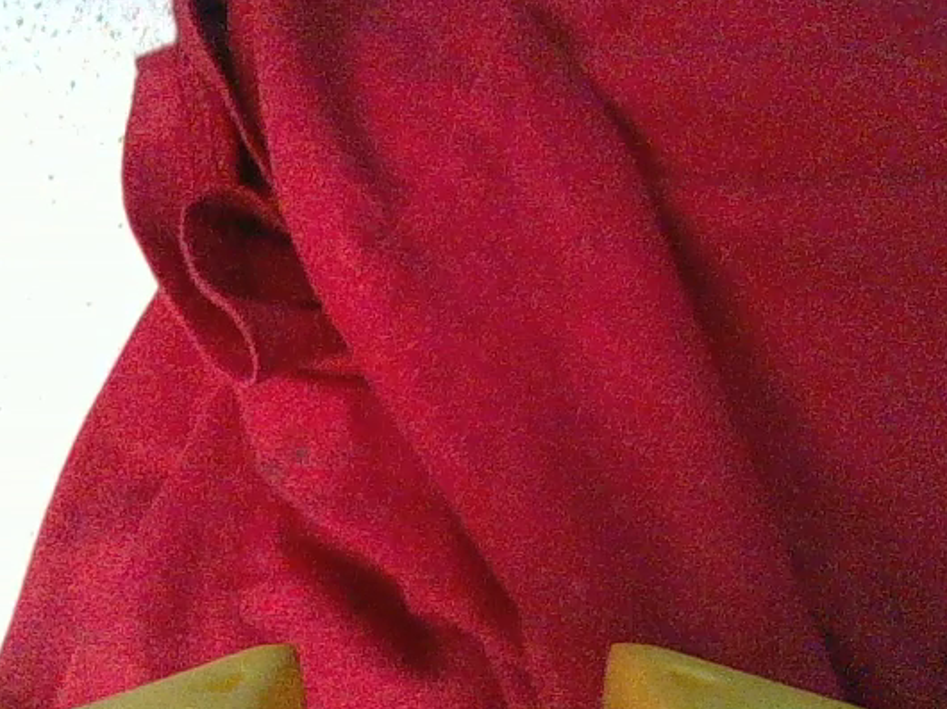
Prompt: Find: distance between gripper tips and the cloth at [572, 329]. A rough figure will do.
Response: 7 cm

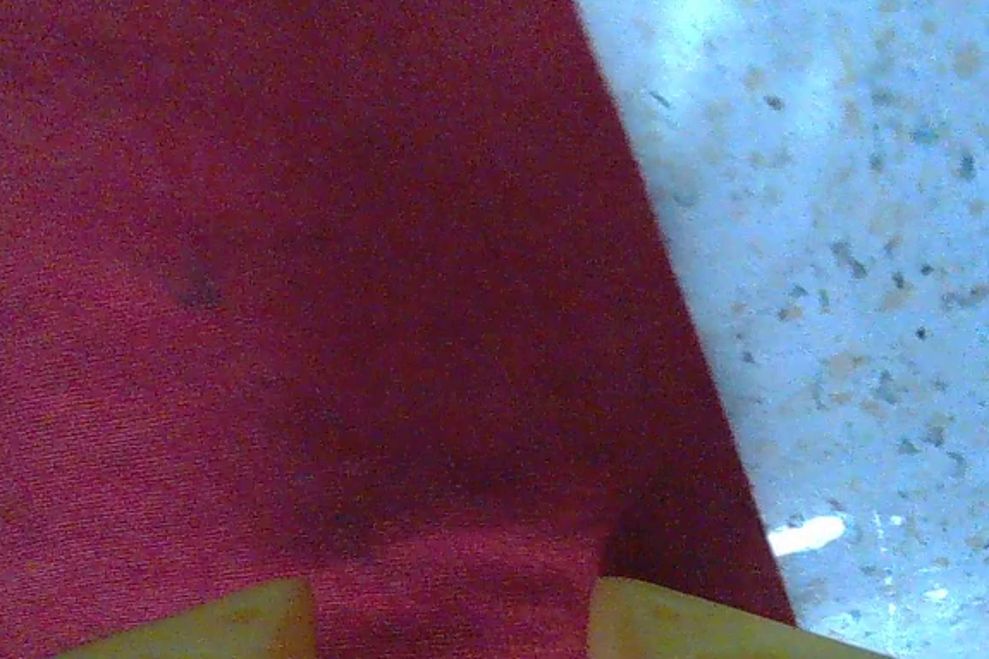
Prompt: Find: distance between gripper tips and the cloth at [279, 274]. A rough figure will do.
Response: 5 cm

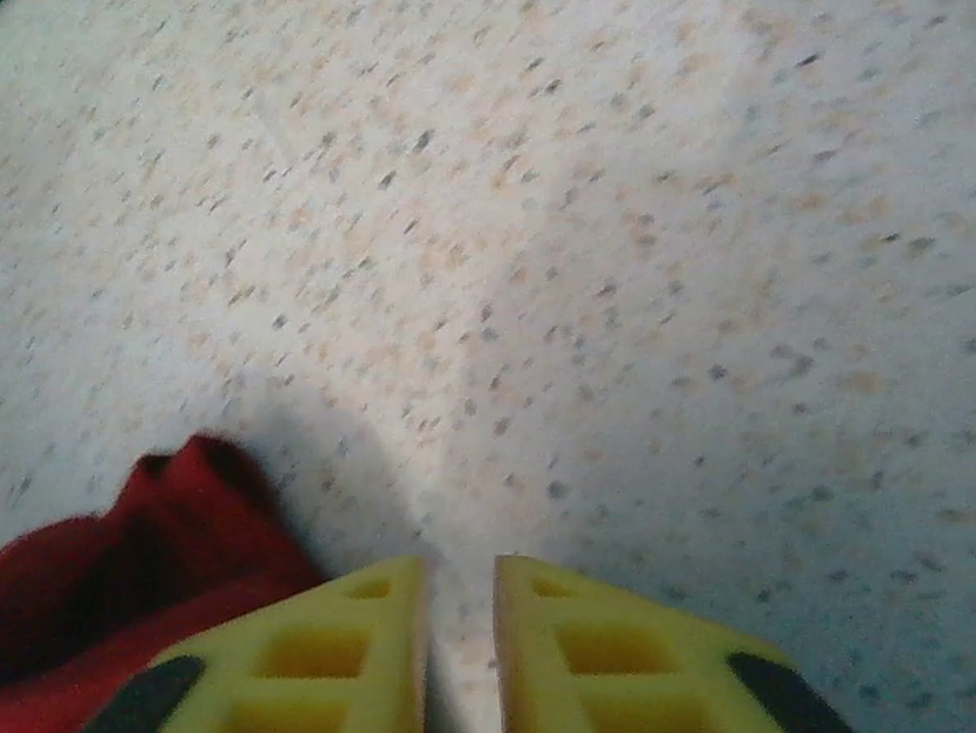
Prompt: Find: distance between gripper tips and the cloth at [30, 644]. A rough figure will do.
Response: 8 cm

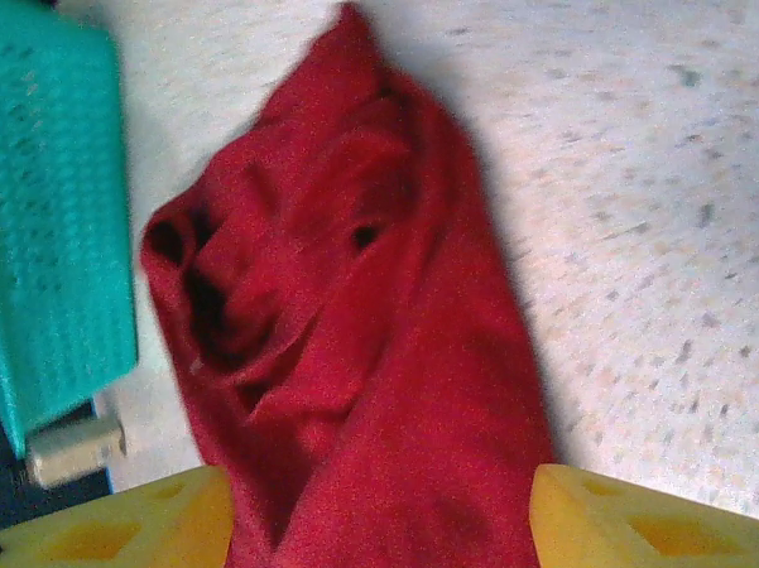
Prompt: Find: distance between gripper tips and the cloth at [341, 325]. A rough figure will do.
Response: 8 cm

